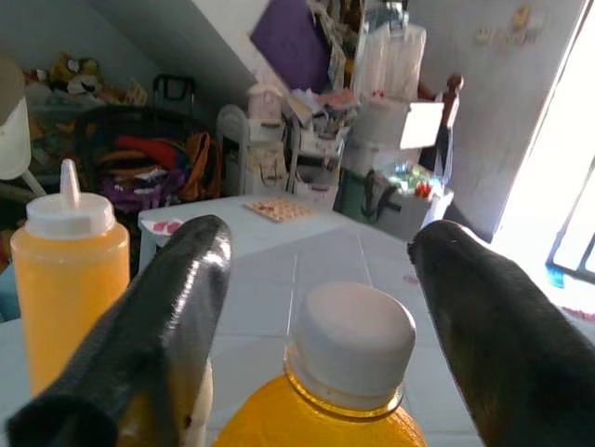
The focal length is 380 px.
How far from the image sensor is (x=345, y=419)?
82 millimetres

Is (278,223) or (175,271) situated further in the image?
(278,223)

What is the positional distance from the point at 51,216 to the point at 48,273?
2.7cm

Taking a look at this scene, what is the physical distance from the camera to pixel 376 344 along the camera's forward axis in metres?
0.079

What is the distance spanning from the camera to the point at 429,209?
1.574 metres

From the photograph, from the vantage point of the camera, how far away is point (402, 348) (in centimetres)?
8.1

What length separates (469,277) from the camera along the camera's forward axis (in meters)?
0.075

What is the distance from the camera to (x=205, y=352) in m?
0.079

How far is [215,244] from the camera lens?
0.286ft

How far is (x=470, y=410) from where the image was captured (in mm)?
75

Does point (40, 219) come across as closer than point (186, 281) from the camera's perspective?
No

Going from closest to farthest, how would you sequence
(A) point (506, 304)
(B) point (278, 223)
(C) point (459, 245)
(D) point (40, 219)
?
(A) point (506, 304) < (C) point (459, 245) < (D) point (40, 219) < (B) point (278, 223)

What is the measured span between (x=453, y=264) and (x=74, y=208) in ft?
0.581

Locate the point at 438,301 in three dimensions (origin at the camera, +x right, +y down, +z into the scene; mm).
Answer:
(32, 18, 85)

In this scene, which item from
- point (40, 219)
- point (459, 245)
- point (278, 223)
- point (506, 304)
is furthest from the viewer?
point (278, 223)

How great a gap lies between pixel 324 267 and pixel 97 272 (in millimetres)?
388

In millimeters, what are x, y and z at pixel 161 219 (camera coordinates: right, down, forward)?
(-428, 1, 1201)

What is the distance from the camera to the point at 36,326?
18.9 centimetres

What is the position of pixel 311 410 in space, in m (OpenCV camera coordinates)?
(0.003, 0.042, 0.083)

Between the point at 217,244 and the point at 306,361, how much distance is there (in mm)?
33

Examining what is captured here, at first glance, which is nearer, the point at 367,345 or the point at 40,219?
the point at 367,345
